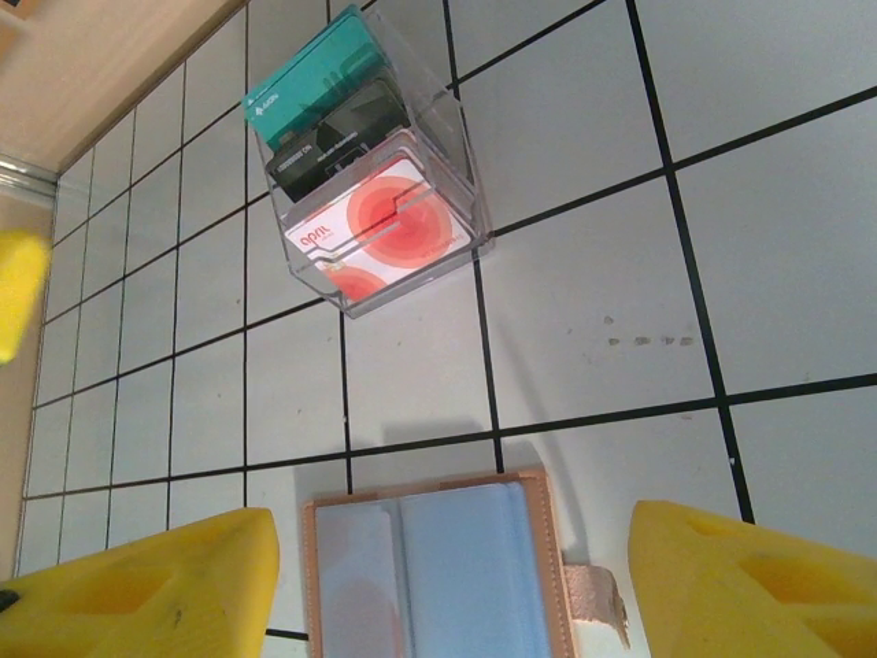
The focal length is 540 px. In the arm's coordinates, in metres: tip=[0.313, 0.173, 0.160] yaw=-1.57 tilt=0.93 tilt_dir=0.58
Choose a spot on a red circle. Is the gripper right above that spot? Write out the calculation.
Red circle: at (415, 239)
Spot straight below the gripper: (677, 501)
Offset right in the image ≈ -0.104 m
Offset up in the image ≈ 0.130 m
Image right, in the arm's axes = (cos(yaw), sin(yaw)) = (cos(-1.57), sin(-1.57)) = (0.001, -1.000)
Image up, in the arm's axes = (-sin(yaw), cos(yaw)) = (1.000, 0.001)
Move = offset right × image right + offset up × image up = -0.104 × (0.001, -1.000) + 0.130 × (1.000, 0.001) = (0.130, 0.104) m
Goal = tip + move = (0.313, 0.173) + (0.130, 0.104) = (0.443, 0.277) m
Distance to move = √(0.130² + 0.104²) = 0.166 m
Lined up (within 0.02 m)? 0.166 ≥ 0.02, so no
